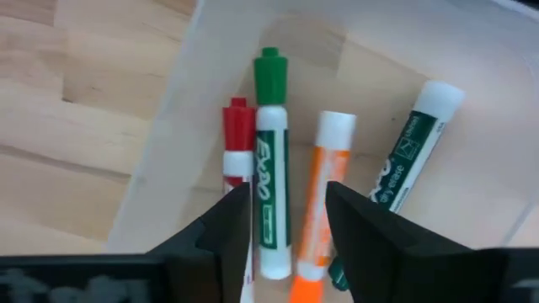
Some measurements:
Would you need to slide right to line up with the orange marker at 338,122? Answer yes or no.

Yes.

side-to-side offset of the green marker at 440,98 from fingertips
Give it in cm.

7.5 cm right.

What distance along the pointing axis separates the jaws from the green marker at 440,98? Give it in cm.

Approximately 3.9 cm.

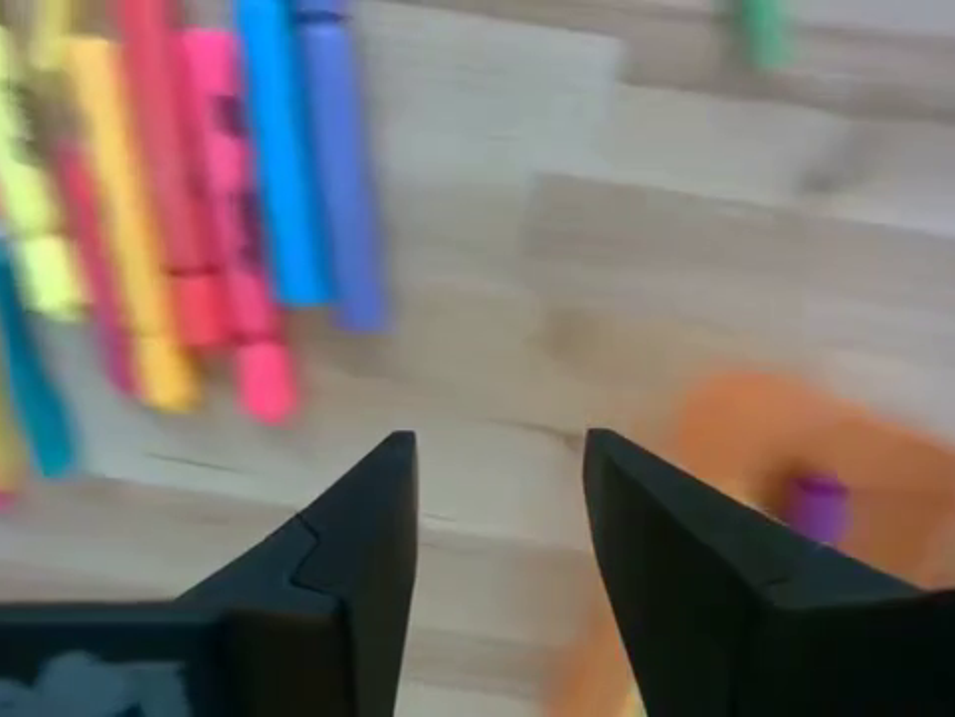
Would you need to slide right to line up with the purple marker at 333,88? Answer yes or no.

No.

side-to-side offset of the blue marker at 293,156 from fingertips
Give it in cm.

6.0 cm left.

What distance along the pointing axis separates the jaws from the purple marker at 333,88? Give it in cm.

Approximately 11.5 cm.

